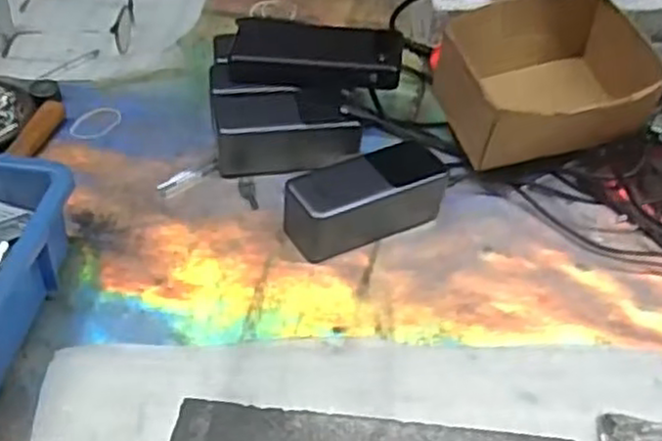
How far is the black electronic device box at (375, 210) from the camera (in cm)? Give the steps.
Edges: (282, 226), (448, 171)
True span ≈ 14.3 cm
Span in the image = √((448 − 282)² + (226 − 171)²) = 175 px
Focal length ≈ 710 px
Distance = focal length × true span / span in the image = 710 × 14.3 / 175 = 58.0 cm
